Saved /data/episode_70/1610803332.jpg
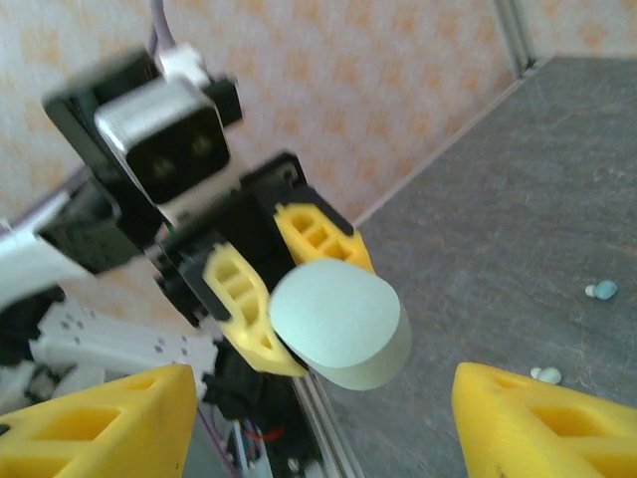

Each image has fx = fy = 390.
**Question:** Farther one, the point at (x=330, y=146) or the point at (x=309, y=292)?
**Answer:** point at (x=330, y=146)

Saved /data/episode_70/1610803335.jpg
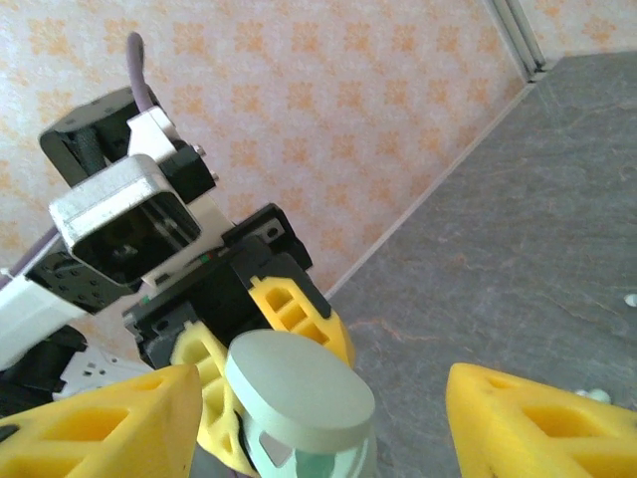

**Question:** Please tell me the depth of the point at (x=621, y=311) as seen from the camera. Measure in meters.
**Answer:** 0.389

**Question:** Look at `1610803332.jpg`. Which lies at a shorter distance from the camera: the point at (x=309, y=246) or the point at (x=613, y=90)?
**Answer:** point at (x=309, y=246)

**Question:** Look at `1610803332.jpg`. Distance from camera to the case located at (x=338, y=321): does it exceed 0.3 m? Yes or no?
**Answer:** no

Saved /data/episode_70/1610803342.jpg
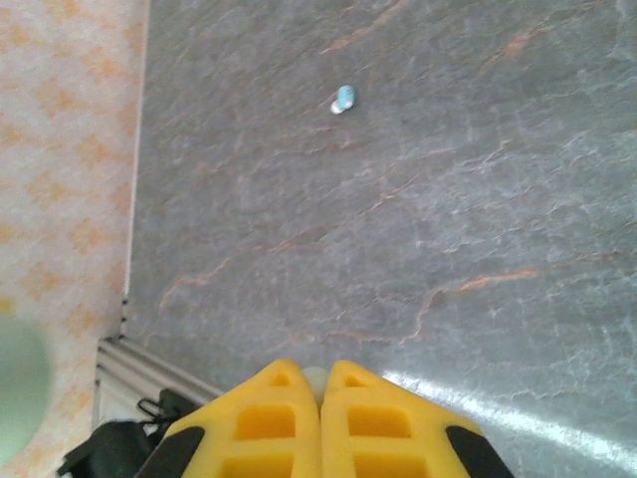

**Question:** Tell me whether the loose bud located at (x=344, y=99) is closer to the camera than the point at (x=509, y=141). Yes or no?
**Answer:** no

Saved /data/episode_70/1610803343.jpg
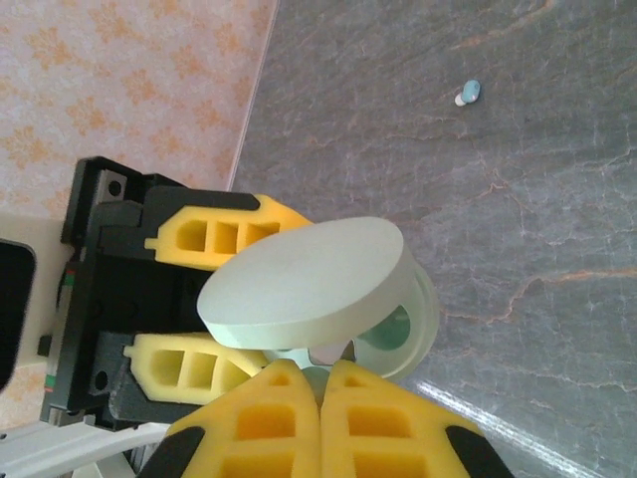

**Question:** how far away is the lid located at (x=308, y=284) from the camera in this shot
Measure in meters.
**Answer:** 0.089

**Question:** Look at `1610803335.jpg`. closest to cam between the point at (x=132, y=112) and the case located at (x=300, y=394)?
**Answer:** case located at (x=300, y=394)

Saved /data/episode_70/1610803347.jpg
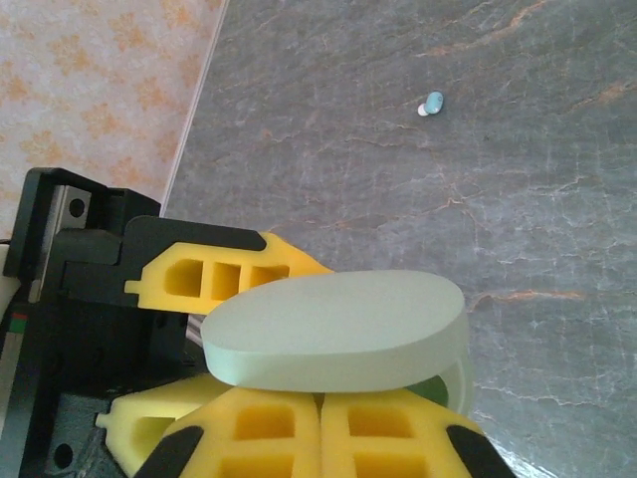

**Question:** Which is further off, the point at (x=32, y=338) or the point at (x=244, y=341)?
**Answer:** point at (x=32, y=338)

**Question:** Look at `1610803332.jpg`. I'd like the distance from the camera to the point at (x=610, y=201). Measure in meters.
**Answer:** 0.479

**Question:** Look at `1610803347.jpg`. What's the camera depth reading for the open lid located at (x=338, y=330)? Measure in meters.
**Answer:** 0.076

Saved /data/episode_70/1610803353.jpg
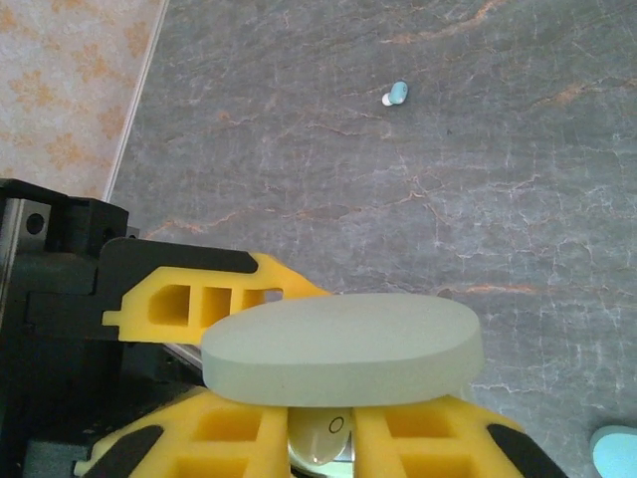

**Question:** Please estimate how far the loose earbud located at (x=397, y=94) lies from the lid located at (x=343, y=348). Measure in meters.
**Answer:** 0.357

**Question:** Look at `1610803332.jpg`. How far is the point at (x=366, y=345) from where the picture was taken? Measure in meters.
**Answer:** 0.129

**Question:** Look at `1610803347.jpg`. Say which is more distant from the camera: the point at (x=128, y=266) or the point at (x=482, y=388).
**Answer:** point at (x=482, y=388)

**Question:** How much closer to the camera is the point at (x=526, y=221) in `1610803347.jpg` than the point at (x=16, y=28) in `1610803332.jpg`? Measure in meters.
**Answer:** 0.192

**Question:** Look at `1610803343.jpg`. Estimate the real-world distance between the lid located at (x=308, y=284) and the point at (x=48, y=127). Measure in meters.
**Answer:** 0.634

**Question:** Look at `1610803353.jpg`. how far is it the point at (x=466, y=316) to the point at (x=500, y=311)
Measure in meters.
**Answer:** 0.282

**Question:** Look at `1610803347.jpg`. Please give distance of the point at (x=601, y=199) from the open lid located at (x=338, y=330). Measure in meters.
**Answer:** 0.325

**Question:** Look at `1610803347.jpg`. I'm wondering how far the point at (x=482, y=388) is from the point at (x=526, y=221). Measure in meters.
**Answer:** 0.151

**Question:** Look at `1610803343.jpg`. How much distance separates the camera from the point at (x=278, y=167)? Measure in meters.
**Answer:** 0.600

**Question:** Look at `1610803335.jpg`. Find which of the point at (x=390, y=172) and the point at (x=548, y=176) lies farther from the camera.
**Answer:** point at (x=390, y=172)

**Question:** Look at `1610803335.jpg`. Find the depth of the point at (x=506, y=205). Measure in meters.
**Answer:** 0.585

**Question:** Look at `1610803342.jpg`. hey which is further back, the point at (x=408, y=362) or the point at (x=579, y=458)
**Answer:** point at (x=408, y=362)

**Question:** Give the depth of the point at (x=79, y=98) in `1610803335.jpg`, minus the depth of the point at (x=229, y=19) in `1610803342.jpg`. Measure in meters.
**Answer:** 0.094

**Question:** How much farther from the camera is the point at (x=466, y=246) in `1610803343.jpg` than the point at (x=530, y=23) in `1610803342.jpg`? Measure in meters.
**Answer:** 0.102

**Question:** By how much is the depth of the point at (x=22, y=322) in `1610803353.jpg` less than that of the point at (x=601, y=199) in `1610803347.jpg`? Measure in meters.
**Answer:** 0.211

